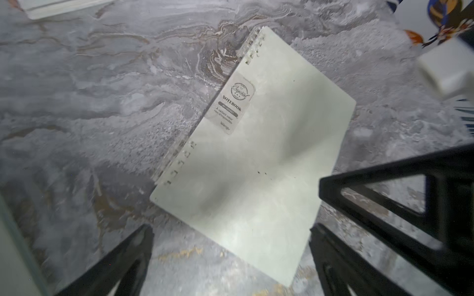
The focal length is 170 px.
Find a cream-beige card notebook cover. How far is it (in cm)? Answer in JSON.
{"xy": [237, 184], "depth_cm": 16.3}
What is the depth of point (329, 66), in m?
0.23
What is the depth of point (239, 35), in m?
0.20
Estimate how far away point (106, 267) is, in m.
0.06
